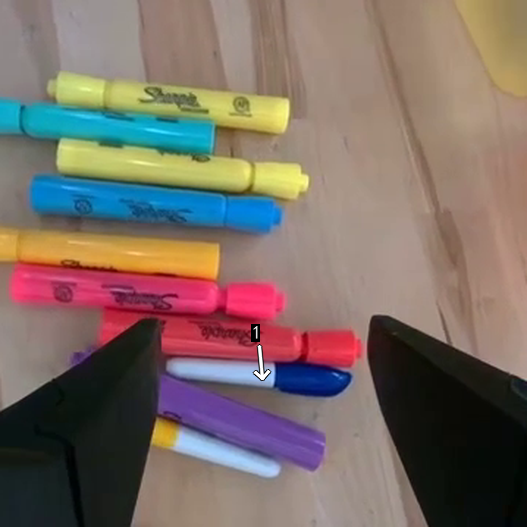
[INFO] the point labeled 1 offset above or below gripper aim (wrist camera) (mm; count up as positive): -74
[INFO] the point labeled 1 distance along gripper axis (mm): 95
